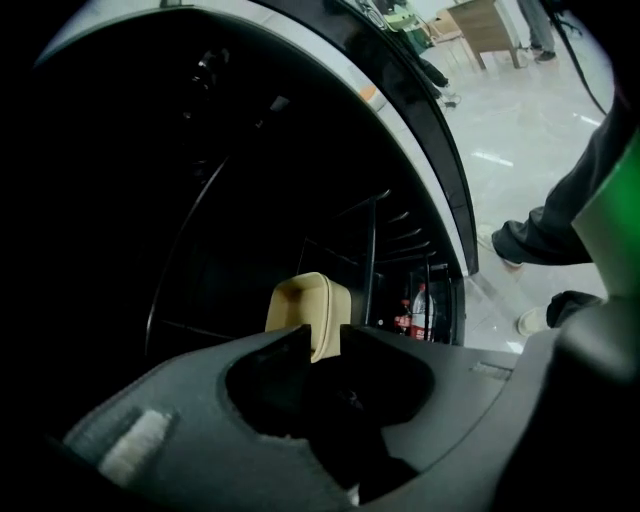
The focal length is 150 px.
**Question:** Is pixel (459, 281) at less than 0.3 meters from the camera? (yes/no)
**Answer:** no

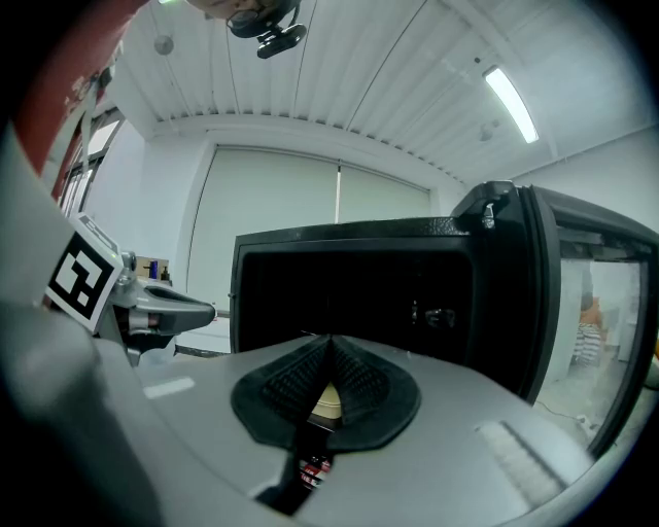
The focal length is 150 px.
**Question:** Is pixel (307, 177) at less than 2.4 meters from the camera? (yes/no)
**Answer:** yes

